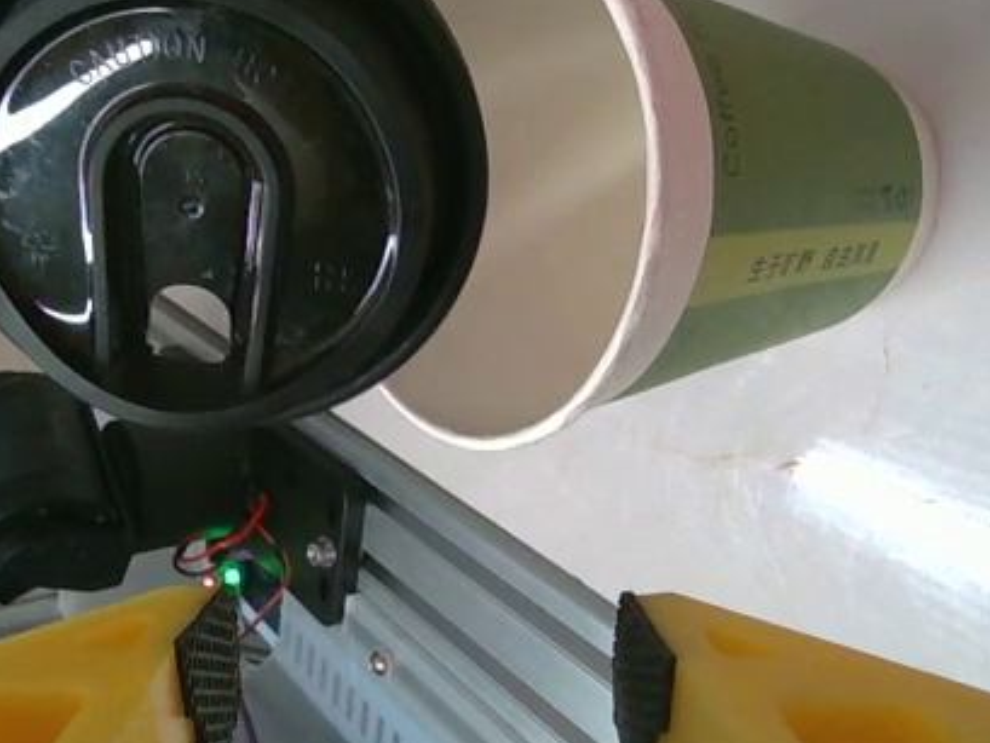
(1) Looking at this image, is the cup placed to the right or the left of the black lid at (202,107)? Return JSON.
Solution: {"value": "right"}
(2) Which vertical direction in the frame moves the gripper toward the cup? Return JSON.
Solution: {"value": "up"}
(3) Would the fingertips overshoot the black lid if the gripper advanced 8 cm? Return JSON.
Solution: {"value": true}
